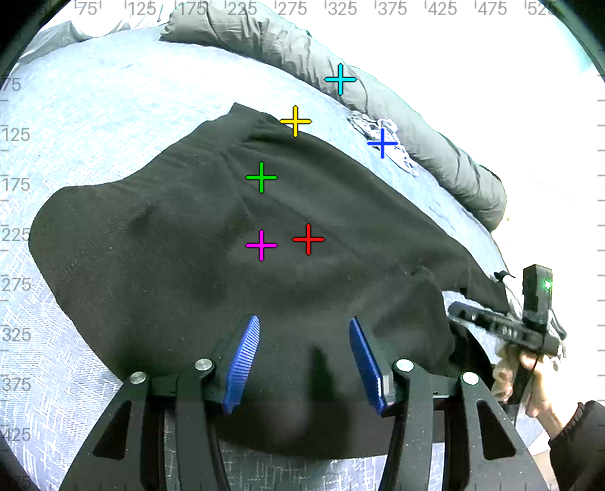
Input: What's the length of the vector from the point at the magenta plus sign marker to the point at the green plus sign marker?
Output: 80 mm
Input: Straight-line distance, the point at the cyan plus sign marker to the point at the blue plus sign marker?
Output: 293 mm
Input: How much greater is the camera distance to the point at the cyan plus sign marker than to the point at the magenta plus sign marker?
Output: 447 mm
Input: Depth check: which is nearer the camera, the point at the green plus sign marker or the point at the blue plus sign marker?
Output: The point at the green plus sign marker
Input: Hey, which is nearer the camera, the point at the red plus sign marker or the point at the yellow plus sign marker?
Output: The point at the red plus sign marker
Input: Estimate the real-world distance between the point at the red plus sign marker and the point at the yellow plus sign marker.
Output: 302 mm
